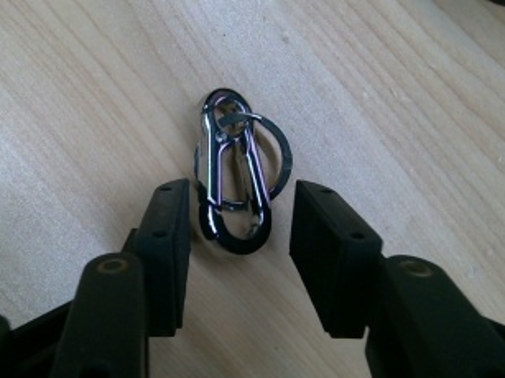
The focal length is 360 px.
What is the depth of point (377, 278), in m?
0.070
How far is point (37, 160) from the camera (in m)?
0.104
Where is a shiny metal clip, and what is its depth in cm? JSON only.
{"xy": [231, 119], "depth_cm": 9.6}
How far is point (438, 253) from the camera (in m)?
0.126
